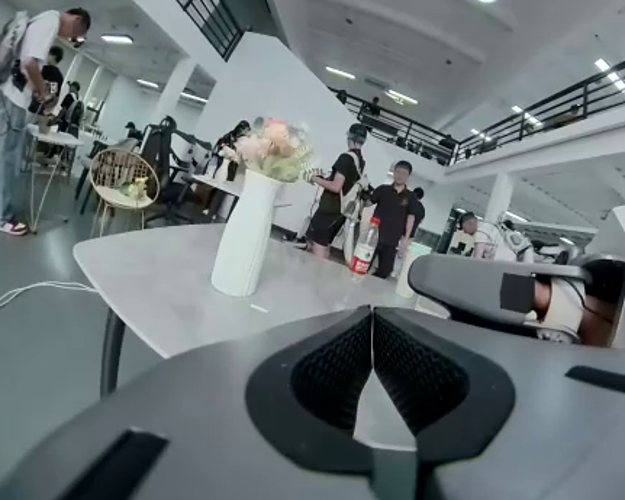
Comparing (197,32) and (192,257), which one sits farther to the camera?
(197,32)

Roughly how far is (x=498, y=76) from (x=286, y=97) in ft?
16.71

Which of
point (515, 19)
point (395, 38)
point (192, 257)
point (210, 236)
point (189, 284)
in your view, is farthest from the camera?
point (395, 38)

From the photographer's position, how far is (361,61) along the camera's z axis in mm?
5727

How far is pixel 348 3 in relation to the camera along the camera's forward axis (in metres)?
3.55

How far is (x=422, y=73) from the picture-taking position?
4970 millimetres

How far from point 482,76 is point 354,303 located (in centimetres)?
705.8

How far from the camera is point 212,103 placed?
376.8cm

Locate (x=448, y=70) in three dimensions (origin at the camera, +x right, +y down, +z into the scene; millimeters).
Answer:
(3871, -5375, 4280)

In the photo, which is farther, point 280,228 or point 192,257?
point 280,228

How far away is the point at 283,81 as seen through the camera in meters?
3.50

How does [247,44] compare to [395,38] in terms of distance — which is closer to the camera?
[247,44]

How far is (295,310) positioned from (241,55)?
525.4 centimetres

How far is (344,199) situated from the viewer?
1.89 m

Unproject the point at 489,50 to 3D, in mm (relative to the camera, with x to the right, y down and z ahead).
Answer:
(4279, -5051, 2867)

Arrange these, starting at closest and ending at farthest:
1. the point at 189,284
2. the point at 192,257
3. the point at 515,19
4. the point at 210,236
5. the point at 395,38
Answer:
1. the point at 189,284
2. the point at 192,257
3. the point at 210,236
4. the point at 515,19
5. the point at 395,38

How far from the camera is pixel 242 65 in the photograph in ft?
11.57

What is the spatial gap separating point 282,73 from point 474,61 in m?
5.32

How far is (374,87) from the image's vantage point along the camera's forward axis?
22.093 ft

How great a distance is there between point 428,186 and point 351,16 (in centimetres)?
568.6

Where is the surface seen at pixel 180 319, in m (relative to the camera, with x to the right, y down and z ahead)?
(-0.203, 0.110, 0.332)

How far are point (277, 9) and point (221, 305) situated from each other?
6.76 metres

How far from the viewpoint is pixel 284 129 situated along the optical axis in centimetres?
35.8
